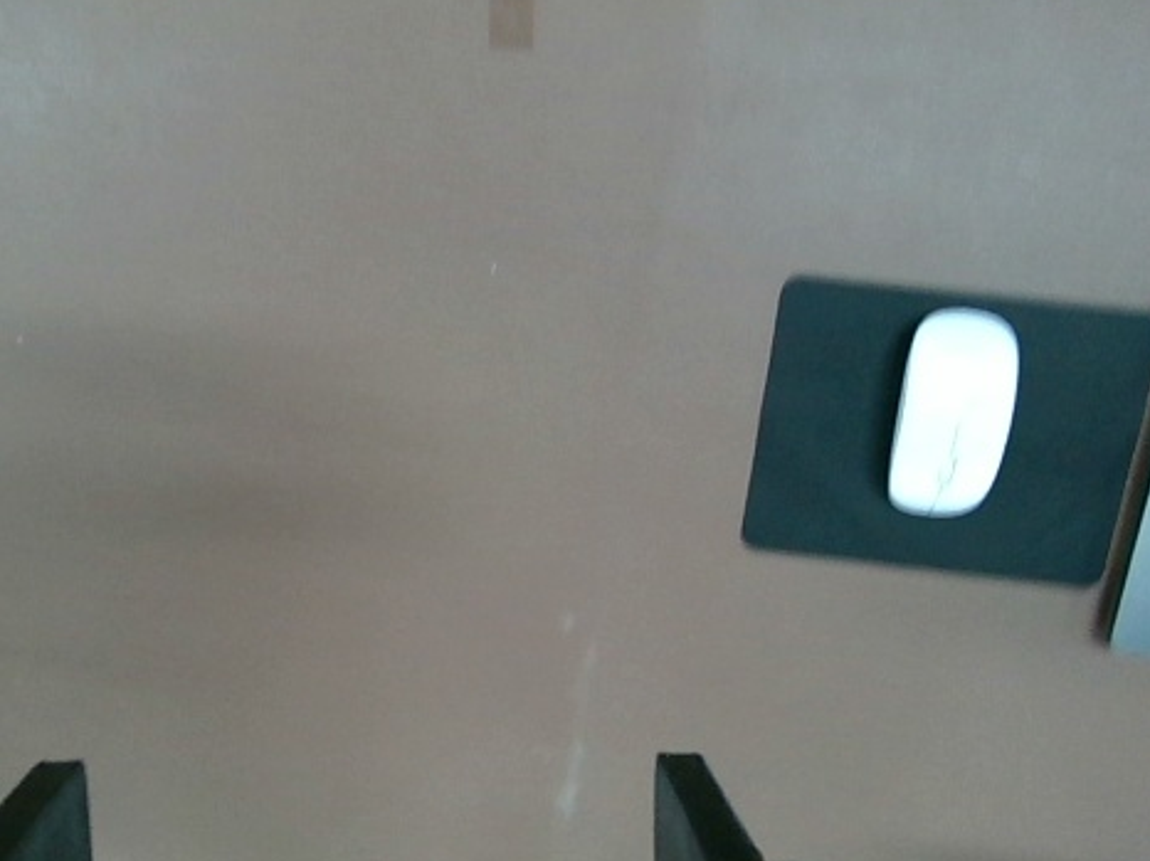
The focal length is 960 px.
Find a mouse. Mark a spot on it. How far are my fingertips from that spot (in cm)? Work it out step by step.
Where the fingertips would meet: at (377, 774), depth ~ 16.4 cm
Mouse: at (963, 363), depth ~ 51.4 cm
Forward = object depth - fingertip depth = 51.4 - 16.4 = 35.0 cm
Right of the fingertips ~ 29.5 cm
Down from the fingertips ~ -8.9 cm
Straight-line distance = sqrt(forward**2 + right**2 + down**2) = sqrt(35.0**2 + 29.5**2 + (-8.9)**2) = 46.6 cm
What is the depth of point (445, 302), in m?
0.552
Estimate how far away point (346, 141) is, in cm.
53.9
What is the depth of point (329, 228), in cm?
55.0
